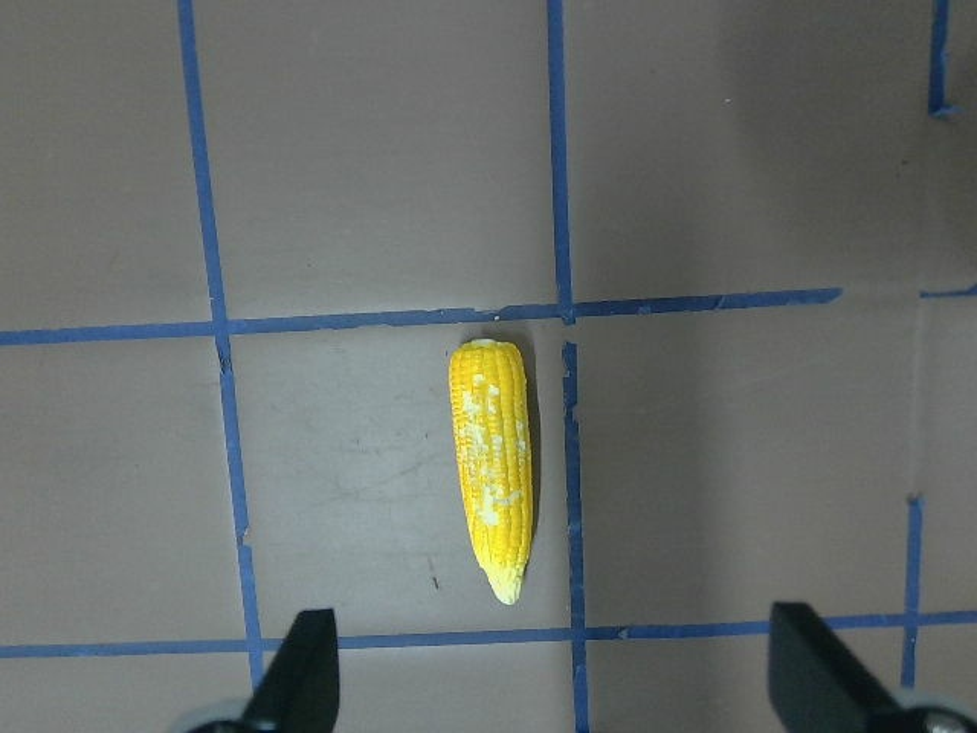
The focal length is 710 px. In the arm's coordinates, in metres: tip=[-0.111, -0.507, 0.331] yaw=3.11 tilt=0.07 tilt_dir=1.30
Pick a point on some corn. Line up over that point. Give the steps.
Corn: at (486, 374)
Where the gripper would land: (518, 379)
Offset right in the image ≈ -0.021 m
Offset up in the image ≈ 0.004 m
Image right, in the arm's axes = (cos(yaw), sin(yaw)) = (cos(3.11), sin(3.11)) = (-1.000, 0.032)
Image up, in the arm's axes = (-sin(yaw), cos(yaw)) = (-0.032, -1.000)
Move = offset right × image right + offset up × image up = -0.021 × (-1.000, 0.032) + 0.004 × (-0.032, -1.000) = (0.021, -0.005) m
Goal = tip + move = (-0.111, -0.507) + (0.021, -0.005) = (-0.090, -0.512) m
Length of the move = √(0.021² + (-0.005)²) = 0.022 m
Lined up before moving (within 0.02 m)? 0.022 ≥ 0.02, so no
